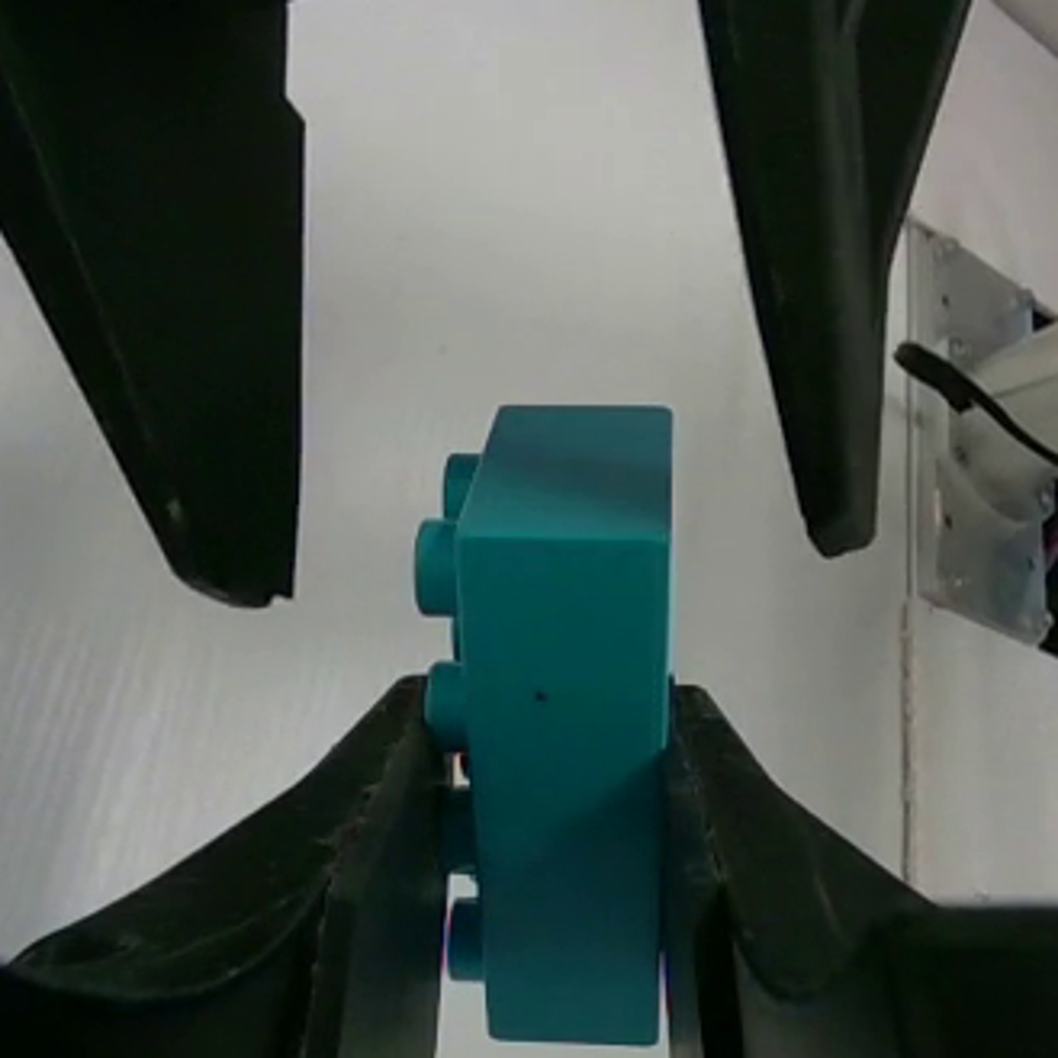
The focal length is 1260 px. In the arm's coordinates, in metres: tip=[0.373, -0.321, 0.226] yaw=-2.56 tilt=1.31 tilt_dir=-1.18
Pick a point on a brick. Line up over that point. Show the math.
Brick: at (570, 718)
Going straight down, the gripper lands at: (104, 901)
Gap right in the image ≈ -0.014 m (measured parallel to the ground, though from here the point appears right of the landing spot)
Gap up in the image ≈ -0.008 m (measured parallel to the ground, though from here the point appears above the landing spot)
Image right, in the arm's axes = (cos(yaw), sin(yaw)) = (cos(-2.56), sin(-2.56)) = (-0.836, -0.549)
Image up, in the arm's axes = (-sin(yaw), cos(yaw)) = (0.549, -0.836)
Move = gap right × image right + gap up × image up = -0.014 × (-0.836, -0.549) + (-0.008) × (0.549, -0.836) = (0.007, 0.014) m
Target = tip + move = (0.373, -0.321) + (0.007, 0.014) = (0.380, -0.307) m
Distance to move = √(0.007² + 0.014²) = 0.016 m
Lined up to begin with (within 0.02 m)? 0.016 < 0.02, so yes
